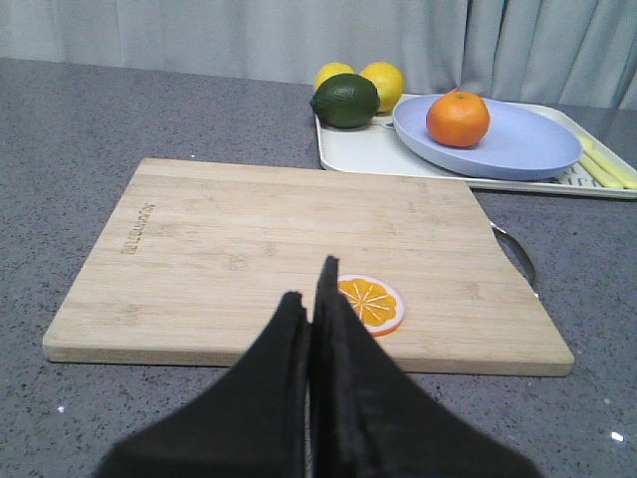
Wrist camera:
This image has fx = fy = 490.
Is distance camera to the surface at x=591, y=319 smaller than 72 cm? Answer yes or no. yes
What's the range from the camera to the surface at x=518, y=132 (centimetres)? Approximately 66 cm.
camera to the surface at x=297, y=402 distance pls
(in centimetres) I'd say 8 cm.
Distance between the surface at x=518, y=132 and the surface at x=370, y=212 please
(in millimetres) Estimated: 329 mm.
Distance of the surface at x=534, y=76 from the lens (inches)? Its depth is about 32 in.
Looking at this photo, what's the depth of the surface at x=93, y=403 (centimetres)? Its depth is about 27 cm.
